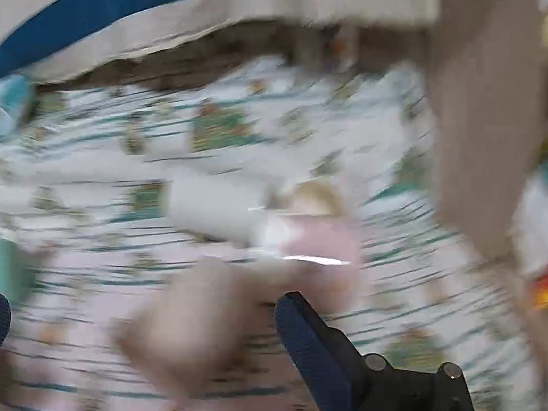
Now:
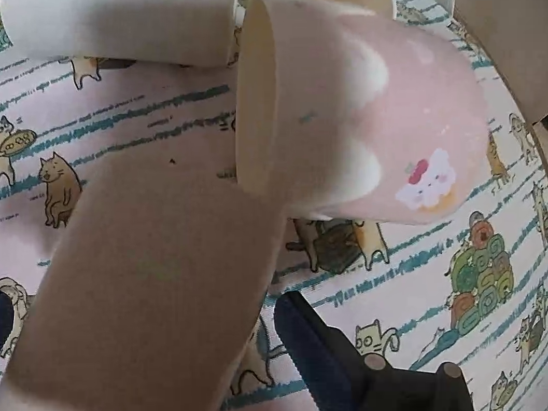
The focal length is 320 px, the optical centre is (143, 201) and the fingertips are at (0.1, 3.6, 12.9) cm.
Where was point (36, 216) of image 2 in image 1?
[152, 297]
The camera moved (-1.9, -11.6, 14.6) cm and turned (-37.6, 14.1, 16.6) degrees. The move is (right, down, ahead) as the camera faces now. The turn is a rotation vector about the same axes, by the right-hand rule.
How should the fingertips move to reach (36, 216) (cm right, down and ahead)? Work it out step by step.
Match in image 1: (152, 297)
Lens distortion: small
Corrected for the turn = (152, 297) rotated by (37.6, -14.1, -16.6) degrees = (66, 86)
Shift in y = 86 − 216 = -130 px
Pixels from centre = 86 − 201 = -115 px
Depth = (focal length × move down − pixels from centre × move ahead) / shift = (320 × (-11.6) − (-115) × 14.6) / (-130) = (-3712 − (-1679)) / (-130) = -2033 / (-130) = 15.6 cm
Right of the camera ≈ -5.4 cm
Down from the camera ≈ 0.8 cm
From the fingertips = (right, down, depth) − fingertips = (-5.4, 0.8, 15.6) − (0.1, 3.6, 12.9) = (-5.5, -2.8, 2.7) cm
Would the fingertips close on that exact spot? no
